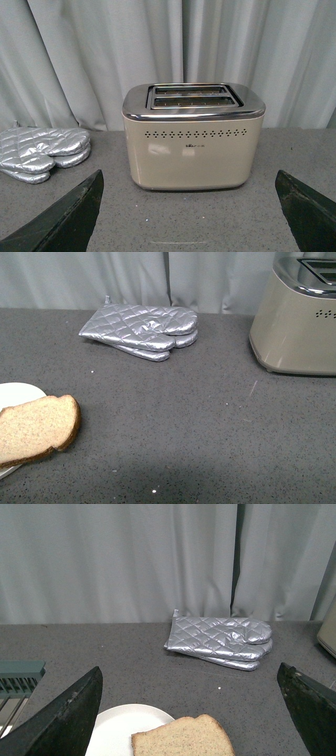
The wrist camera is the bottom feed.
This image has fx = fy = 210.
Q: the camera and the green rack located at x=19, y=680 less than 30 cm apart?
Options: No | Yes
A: No
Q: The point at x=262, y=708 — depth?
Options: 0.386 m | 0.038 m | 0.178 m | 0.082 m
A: 0.386 m
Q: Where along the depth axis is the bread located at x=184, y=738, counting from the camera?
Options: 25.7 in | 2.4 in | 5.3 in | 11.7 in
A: 11.7 in
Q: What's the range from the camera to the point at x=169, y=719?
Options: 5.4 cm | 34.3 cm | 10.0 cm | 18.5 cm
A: 34.3 cm
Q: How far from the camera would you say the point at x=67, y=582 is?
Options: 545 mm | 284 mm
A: 545 mm
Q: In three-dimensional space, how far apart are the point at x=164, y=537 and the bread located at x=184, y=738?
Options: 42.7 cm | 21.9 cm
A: 42.7 cm
